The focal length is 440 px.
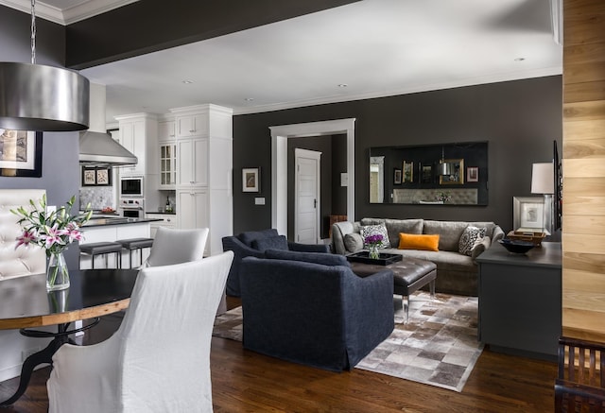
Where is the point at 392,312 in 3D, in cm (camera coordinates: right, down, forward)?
(76, 89, 369)

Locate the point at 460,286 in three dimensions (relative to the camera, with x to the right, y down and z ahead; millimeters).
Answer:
(1834, 930, 5066)

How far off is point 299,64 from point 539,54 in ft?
8.43

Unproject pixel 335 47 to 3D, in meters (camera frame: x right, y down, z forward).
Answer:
(0.32, -1.58, 4.36)

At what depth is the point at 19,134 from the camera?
3.34 meters

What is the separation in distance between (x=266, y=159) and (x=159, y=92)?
6.65ft

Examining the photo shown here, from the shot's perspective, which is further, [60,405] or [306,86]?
[306,86]

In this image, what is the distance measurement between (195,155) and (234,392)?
5.35 metres

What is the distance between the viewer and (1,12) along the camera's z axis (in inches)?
127

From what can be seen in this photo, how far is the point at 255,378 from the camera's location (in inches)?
113

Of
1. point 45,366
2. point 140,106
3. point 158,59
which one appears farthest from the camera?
point 140,106

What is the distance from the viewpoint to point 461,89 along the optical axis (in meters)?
5.74

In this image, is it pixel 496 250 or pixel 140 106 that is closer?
pixel 496 250

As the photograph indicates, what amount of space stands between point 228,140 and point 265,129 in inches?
29.0

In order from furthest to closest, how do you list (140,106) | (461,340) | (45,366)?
1. (140,106)
2. (461,340)
3. (45,366)

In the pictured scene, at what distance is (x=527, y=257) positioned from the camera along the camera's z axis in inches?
134

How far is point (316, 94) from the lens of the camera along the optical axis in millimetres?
6434

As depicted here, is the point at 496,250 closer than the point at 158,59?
Yes

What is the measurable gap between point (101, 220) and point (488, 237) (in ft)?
15.7

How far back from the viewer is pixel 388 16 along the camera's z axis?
3.60 m

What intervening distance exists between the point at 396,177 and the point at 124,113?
5182mm

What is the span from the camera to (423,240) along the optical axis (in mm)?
5629

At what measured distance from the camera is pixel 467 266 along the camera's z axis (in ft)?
16.5
